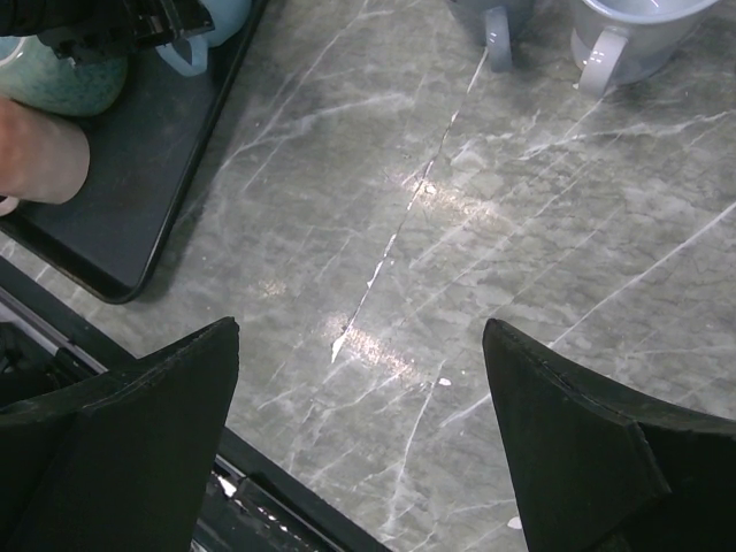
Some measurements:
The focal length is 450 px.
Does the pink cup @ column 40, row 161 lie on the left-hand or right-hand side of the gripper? left
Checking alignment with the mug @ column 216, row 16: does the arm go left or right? left
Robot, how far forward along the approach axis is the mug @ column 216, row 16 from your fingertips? about 32.2 cm
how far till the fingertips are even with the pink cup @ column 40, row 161 about 25.3 cm
